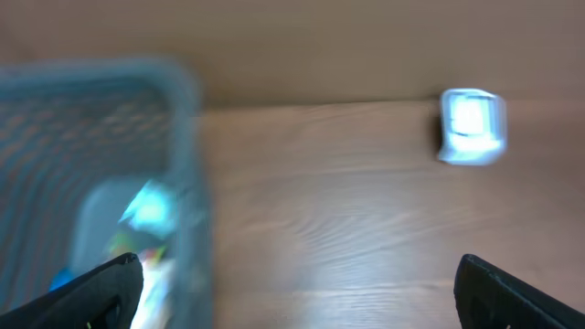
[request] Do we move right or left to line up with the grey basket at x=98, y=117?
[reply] Left for the grey basket at x=98, y=117.
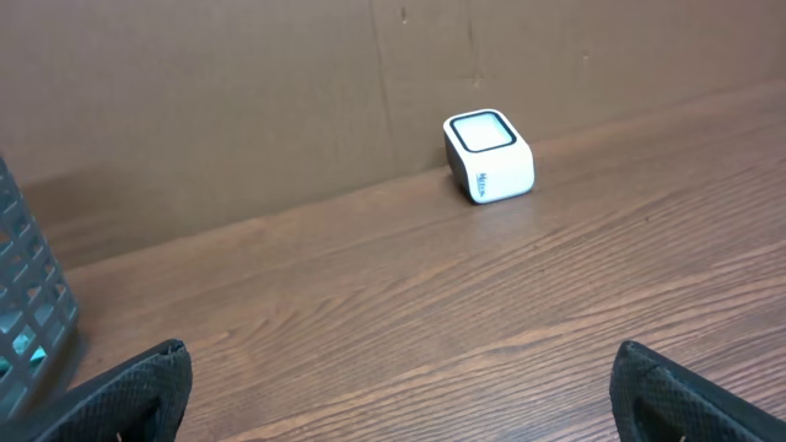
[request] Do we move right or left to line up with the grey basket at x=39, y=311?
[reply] Left for the grey basket at x=39, y=311.
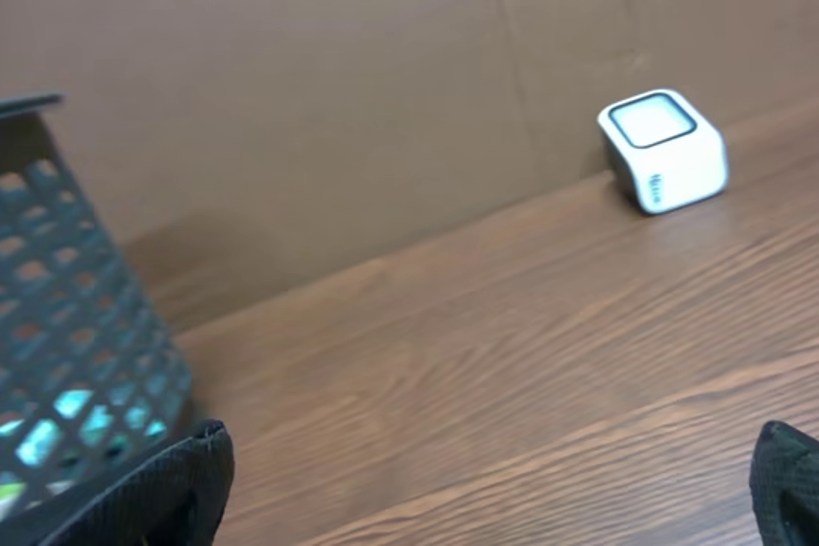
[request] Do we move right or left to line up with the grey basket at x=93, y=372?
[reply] Left for the grey basket at x=93, y=372.
